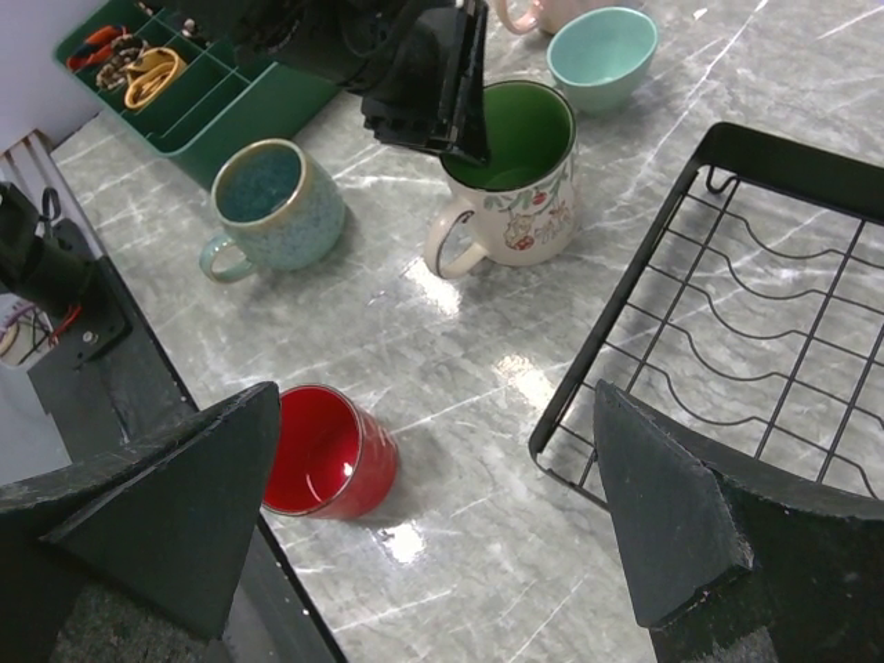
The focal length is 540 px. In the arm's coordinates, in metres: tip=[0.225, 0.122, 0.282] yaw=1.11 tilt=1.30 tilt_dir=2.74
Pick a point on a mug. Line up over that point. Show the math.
Mug: at (514, 203)
Where the gripper would land: (538, 503)
Gap right in the image ≈ 0.006 m, after correcting for the viewing angle (in raw pixels, the point is left of the landing spot)
Gap up in the image ≈ 0.193 m
Image right, in the arm's axes = (cos(yaw), sin(yaw)) = (cos(1.11), sin(1.11)) = (0.445, 0.896)
Image up, in the arm's axes = (-sin(yaw), cos(yaw)) = (-0.896, 0.445)
Move = gap right × image right + gap up × image up = 0.006 × (0.445, 0.896) + 0.193 × (-0.896, 0.445) = (-0.170, 0.091) m
New position = tip + move = (0.225, 0.122) + (-0.170, 0.091) = (0.055, 0.213) m
Distance to move = √((-0.170)² + 0.091²) = 0.193 m
Lined up already (within 0.02 m)? 0.193 ≥ 0.02, so no
